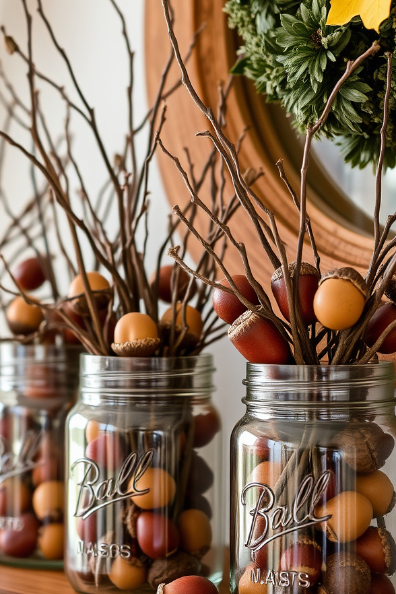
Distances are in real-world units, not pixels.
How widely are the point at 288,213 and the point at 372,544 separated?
274 millimetres

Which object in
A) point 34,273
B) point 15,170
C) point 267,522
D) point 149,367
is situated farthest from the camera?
point 15,170

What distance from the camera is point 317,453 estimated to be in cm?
50

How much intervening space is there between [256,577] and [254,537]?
0.02 m

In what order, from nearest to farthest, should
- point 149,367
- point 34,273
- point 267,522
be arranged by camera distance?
1. point 267,522
2. point 149,367
3. point 34,273

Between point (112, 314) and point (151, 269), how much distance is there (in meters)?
0.17

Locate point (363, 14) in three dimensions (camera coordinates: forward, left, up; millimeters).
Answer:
(508, -85, 145)

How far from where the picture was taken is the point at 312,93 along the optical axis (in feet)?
1.87

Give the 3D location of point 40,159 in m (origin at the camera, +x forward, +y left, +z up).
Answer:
(0.91, 0.15, 0.13)

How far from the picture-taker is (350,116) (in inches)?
22.6

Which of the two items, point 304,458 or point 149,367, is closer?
point 304,458

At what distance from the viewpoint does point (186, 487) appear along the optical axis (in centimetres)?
59

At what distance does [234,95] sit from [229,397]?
0.75ft

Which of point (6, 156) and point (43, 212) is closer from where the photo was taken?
point (43, 212)

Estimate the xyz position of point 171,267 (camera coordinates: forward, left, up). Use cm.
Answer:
(66, 2, 2)

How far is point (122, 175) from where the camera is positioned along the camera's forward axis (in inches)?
32.5

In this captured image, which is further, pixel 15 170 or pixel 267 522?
pixel 15 170

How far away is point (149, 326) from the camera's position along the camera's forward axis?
0.59 m

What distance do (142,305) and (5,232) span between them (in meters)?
0.32

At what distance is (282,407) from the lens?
0.52m

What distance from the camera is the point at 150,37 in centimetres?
79

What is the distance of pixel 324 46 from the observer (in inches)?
21.9

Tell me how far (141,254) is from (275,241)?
204mm
